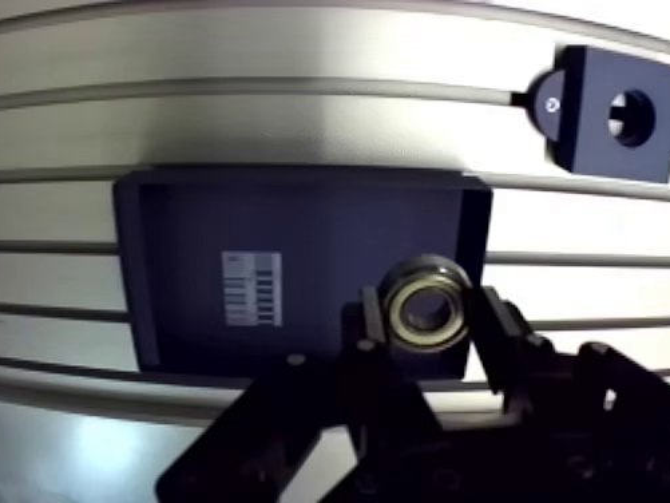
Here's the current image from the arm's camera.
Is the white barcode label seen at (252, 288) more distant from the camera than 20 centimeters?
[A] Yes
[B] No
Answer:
A
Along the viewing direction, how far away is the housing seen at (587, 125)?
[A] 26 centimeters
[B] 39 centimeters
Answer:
A
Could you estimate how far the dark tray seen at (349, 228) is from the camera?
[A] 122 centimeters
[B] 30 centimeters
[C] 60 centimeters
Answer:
B
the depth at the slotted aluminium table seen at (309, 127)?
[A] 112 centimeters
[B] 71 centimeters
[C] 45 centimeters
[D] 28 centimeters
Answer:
D
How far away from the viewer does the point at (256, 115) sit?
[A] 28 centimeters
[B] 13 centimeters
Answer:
A
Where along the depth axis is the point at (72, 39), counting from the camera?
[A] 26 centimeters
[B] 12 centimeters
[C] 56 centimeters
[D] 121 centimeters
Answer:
A
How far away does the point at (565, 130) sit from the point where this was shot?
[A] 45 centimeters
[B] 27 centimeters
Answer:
B
